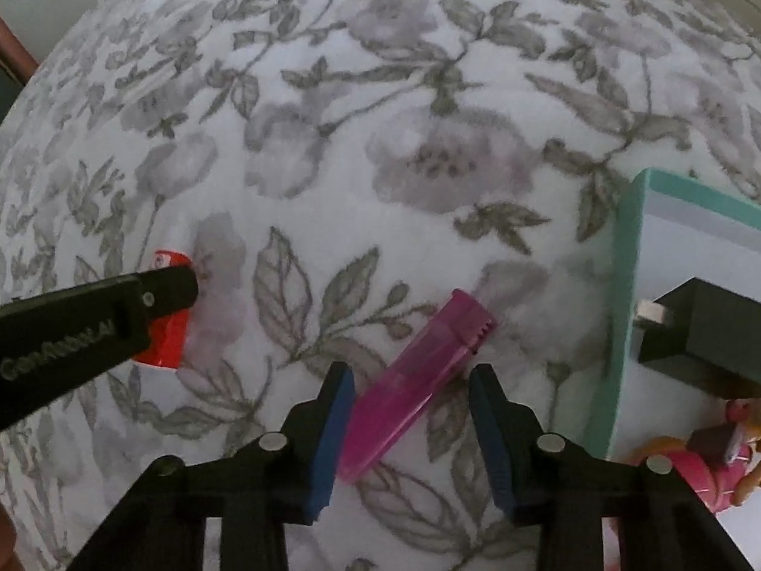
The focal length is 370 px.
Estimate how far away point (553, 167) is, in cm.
15.0
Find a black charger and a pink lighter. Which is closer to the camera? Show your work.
Black charger: pixel (709, 332), depth ≈ 8.7 cm
Pink lighter: pixel (418, 381), depth ≈ 12.5 cm
Depths: 8.7 < 12.5
Answer: black charger
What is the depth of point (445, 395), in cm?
13.0
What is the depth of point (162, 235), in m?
0.166
